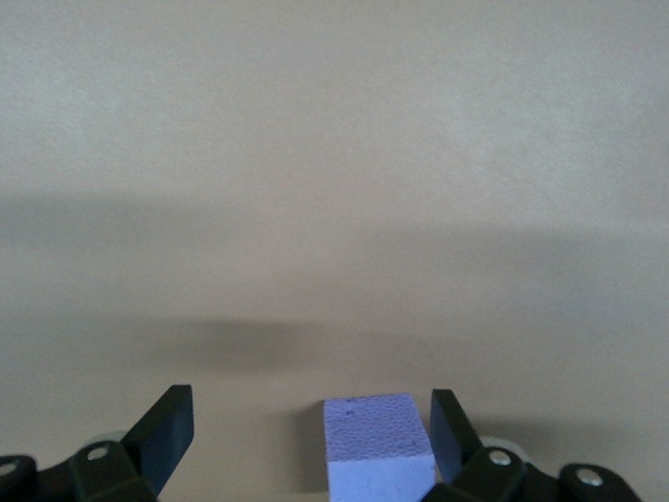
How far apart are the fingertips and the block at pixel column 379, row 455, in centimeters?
About 8 centimeters
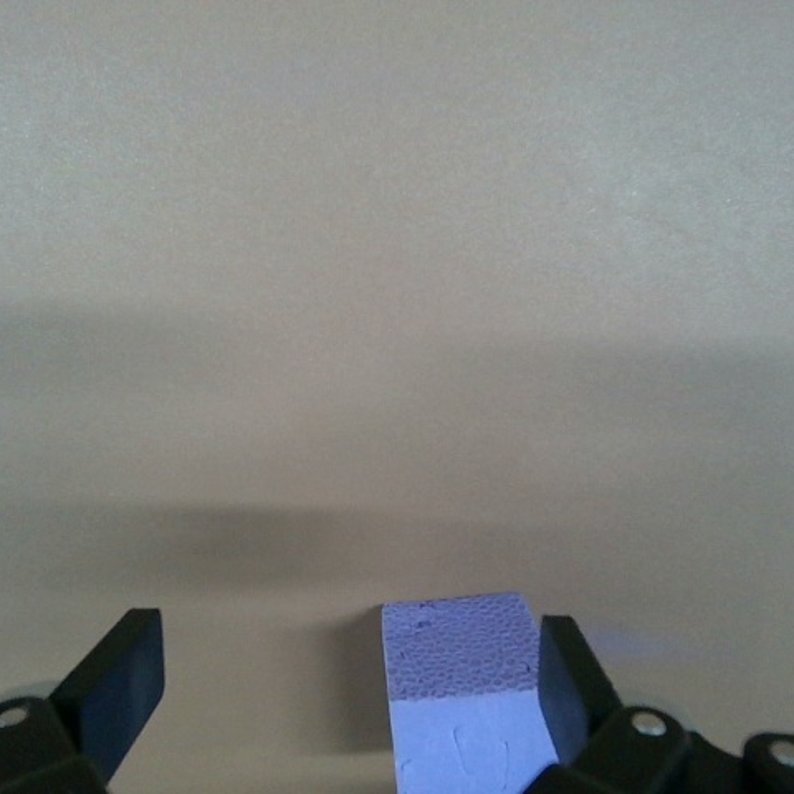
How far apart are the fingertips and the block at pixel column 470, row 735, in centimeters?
About 8 centimeters
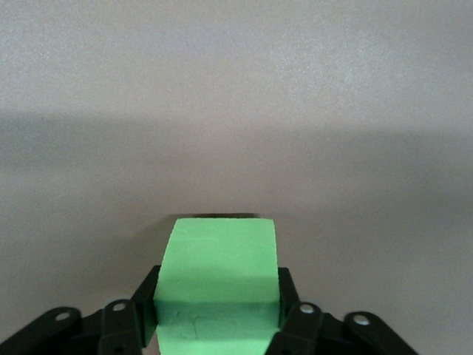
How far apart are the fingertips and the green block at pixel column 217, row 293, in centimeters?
About 4 centimeters
